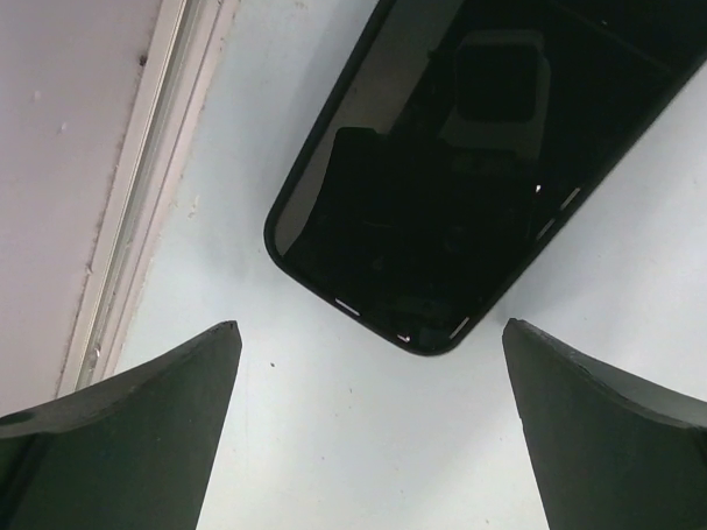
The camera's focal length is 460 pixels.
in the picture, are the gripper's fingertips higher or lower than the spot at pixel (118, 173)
lower
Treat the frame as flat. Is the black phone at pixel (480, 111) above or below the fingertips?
above
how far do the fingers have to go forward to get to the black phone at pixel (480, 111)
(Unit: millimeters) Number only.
30
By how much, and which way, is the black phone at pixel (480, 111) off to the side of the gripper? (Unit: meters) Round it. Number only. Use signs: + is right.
+0.03
